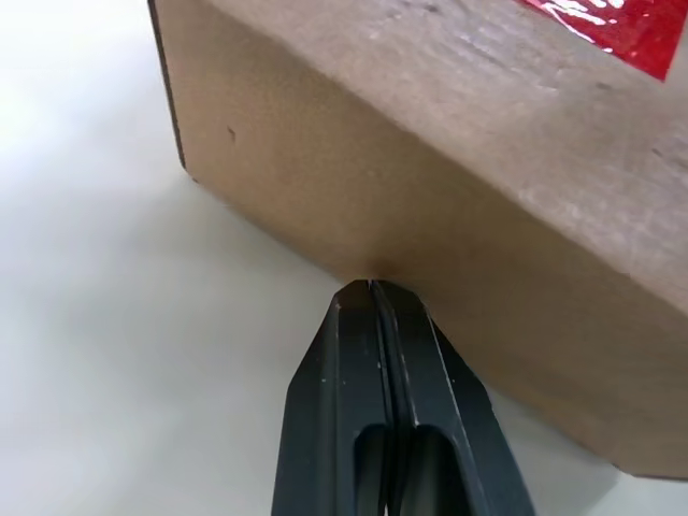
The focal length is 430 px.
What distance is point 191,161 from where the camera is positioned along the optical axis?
0.104 metres

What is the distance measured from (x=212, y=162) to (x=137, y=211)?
2.7 cm

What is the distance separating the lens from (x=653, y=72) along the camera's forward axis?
0.230 feet

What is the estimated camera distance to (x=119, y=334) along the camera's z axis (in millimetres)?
99

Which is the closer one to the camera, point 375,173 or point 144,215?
point 375,173

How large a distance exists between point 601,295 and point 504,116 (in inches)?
1.16

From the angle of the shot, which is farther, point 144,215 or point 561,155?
point 144,215

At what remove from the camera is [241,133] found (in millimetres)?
77

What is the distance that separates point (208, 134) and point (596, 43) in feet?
0.237

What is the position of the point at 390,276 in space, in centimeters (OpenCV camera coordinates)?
(1.0, 0.3, 8.7)

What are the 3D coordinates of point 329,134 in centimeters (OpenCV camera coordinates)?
(-0.2, -1.9, 6.6)

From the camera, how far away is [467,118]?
0.196 ft

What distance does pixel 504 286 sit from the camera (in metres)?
0.069

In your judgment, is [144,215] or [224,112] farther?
[144,215]

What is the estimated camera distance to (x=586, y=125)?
64 millimetres

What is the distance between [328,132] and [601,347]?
0.055 metres

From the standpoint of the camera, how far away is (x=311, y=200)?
8.1cm

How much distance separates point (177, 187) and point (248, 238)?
0.023 metres

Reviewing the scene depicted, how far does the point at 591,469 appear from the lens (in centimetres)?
10.6

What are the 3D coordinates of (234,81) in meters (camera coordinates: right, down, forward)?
(-0.018, -0.029, 0.068)
